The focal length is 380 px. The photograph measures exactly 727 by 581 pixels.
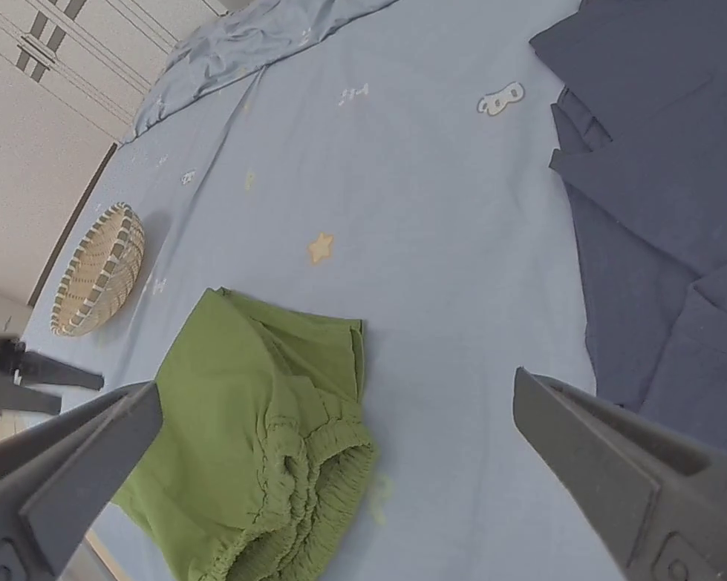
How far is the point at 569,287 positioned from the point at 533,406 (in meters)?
0.194

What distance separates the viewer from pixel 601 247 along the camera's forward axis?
0.245 meters

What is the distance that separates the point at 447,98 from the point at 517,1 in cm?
17.2

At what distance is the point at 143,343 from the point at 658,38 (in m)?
0.724

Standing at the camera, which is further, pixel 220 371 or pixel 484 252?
pixel 220 371

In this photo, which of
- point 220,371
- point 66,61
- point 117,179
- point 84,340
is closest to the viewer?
point 220,371

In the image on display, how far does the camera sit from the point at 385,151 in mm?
407

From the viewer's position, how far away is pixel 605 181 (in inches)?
9.85

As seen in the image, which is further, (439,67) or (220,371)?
(439,67)

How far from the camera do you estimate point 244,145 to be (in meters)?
0.607

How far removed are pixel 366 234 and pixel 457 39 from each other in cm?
28.1

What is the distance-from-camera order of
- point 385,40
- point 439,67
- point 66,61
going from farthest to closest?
point 66,61 > point 385,40 > point 439,67

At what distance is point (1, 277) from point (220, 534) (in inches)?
139.90

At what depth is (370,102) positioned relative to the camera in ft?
1.501

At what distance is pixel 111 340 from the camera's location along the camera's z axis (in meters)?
0.596

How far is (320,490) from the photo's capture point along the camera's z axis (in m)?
0.281

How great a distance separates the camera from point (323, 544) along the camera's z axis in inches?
10.46

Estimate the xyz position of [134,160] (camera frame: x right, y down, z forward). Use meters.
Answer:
(-0.705, -0.372, 1.005)

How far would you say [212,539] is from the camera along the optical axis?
0.934 feet

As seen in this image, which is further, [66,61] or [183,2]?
[66,61]

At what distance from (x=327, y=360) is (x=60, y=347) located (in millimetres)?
767

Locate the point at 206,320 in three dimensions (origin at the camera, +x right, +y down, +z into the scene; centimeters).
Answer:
(-16.7, 3.7, 39.8)

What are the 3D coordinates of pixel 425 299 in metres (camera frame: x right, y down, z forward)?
(0.050, 0.008, 0.316)
